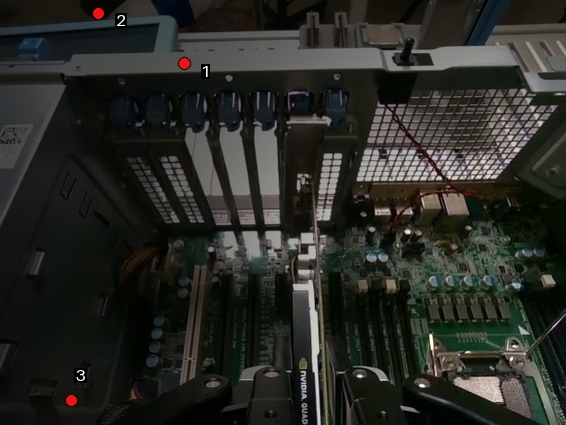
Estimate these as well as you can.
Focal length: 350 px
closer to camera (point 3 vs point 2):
Point 3
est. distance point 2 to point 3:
2440 mm
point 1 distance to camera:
172 mm
